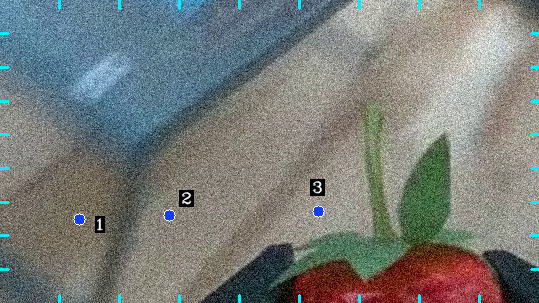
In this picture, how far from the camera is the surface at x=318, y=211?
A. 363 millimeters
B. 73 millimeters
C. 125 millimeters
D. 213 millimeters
A

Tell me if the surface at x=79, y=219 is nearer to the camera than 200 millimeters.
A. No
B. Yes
A

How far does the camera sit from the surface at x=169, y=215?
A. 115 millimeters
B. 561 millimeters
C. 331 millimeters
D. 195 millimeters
C

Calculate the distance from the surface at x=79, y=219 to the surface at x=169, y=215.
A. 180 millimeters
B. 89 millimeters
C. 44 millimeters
C

